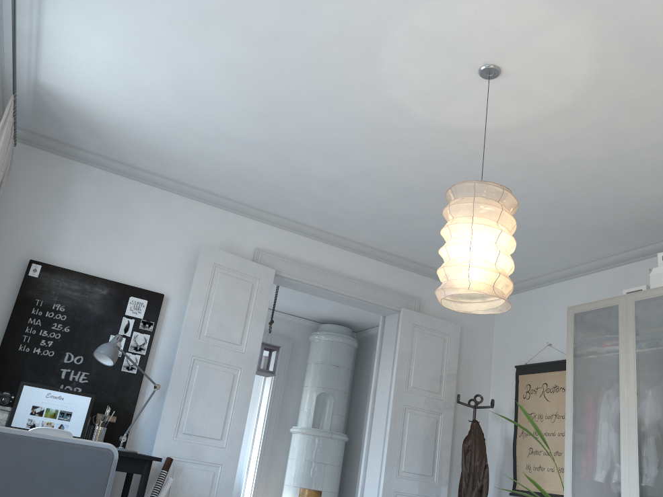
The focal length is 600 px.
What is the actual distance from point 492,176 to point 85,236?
9.68 ft

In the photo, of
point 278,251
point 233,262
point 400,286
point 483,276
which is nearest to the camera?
point 483,276

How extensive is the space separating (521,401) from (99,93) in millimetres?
4220

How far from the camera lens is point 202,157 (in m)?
4.33

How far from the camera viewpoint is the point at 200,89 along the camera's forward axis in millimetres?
3551

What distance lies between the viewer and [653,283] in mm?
3822

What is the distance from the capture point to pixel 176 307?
4.60m

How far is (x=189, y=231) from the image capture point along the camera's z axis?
481cm

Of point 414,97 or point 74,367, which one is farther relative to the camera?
point 74,367

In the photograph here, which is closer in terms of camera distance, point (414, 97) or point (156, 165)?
point (414, 97)

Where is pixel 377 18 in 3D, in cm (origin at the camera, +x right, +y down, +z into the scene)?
(21, -107, 280)

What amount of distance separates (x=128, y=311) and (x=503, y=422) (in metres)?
3.47

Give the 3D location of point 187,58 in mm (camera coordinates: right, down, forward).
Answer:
(-789, -1039, 3296)

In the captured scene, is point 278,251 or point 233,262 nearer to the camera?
point 233,262

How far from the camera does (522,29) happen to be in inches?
107

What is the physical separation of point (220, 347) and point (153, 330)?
1.67ft

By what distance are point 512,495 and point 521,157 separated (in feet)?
9.97

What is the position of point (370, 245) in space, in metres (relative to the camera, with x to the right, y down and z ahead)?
(0.36, -0.02, 5.44)

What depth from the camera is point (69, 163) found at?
4.52 metres

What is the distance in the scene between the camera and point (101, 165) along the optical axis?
4.59 metres

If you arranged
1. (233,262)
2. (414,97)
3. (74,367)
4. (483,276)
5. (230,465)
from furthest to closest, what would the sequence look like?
(233,262), (230,465), (74,367), (414,97), (483,276)

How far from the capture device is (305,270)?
5.15 metres

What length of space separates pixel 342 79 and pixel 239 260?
202 cm
